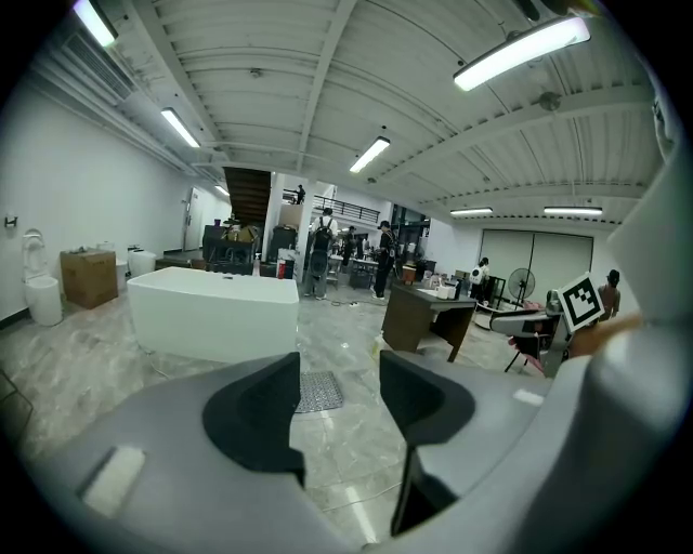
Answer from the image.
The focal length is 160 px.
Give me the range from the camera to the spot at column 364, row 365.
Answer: Close to 138.0 cm.
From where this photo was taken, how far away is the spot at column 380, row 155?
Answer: Close to 269.5 cm.
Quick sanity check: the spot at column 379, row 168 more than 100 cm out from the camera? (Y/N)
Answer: Y
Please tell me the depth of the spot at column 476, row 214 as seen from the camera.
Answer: 441.2 cm or so.
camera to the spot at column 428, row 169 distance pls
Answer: 276.1 cm.
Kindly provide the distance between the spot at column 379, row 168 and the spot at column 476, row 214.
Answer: Roughly 391.8 cm in a straight line.
